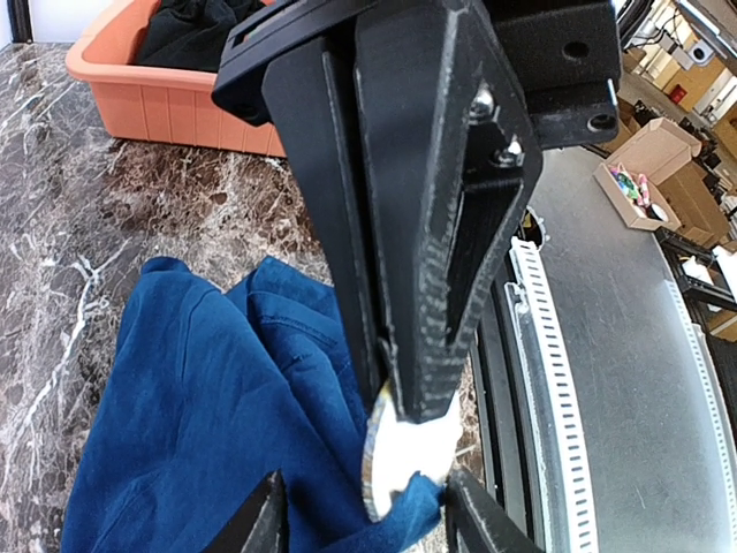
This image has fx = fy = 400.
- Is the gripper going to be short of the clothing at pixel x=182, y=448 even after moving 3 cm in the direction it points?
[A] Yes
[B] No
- [A]
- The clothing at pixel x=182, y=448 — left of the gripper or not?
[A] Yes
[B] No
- [A]
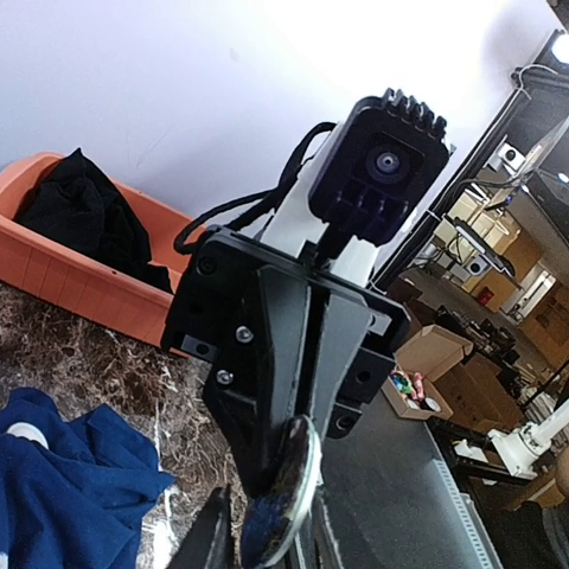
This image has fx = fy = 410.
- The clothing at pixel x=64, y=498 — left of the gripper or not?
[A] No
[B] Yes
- [B]
